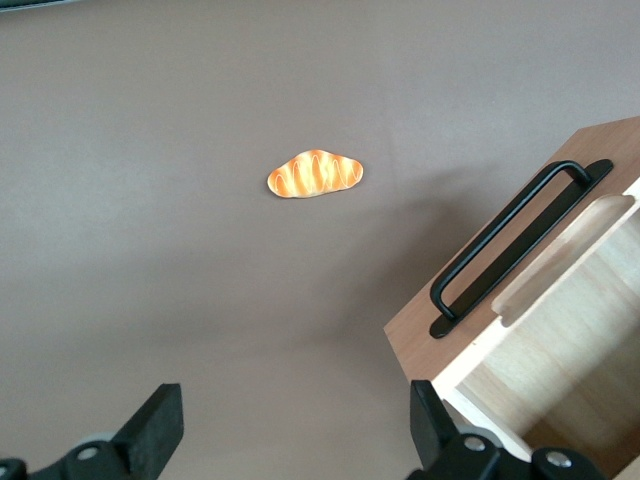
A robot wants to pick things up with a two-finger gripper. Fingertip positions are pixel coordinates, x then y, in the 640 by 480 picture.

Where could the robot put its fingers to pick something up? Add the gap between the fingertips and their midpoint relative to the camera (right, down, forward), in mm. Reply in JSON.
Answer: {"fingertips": [[300, 146], [306, 201]], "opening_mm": 79, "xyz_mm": [-28, -104, 566]}

